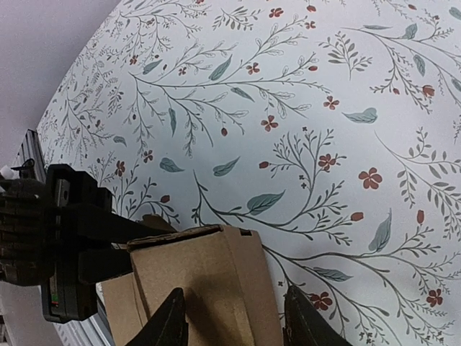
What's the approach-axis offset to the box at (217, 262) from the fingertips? Approx. 0.9 cm
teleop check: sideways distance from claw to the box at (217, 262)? 0.7 cm left
